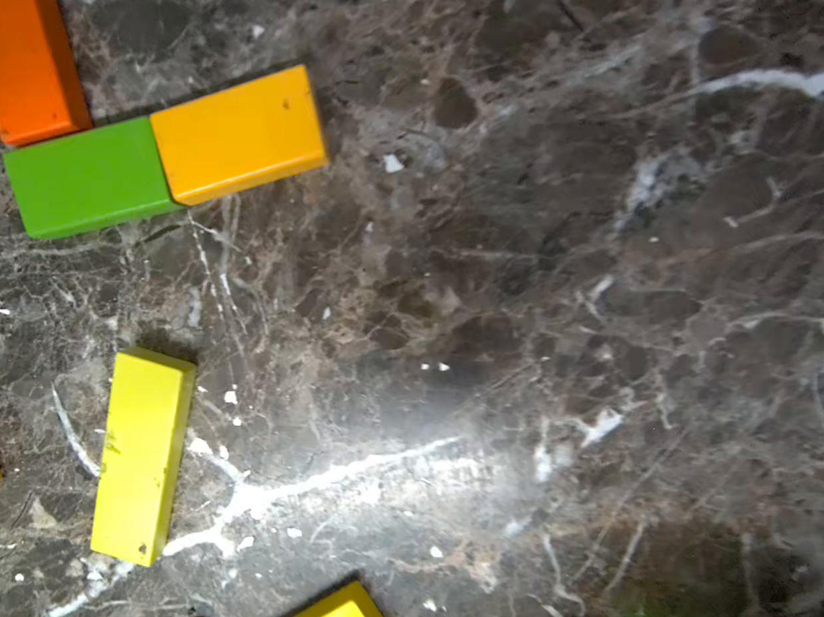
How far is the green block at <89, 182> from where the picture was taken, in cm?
~17.1 centimeters
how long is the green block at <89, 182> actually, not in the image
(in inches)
~2.4 inches
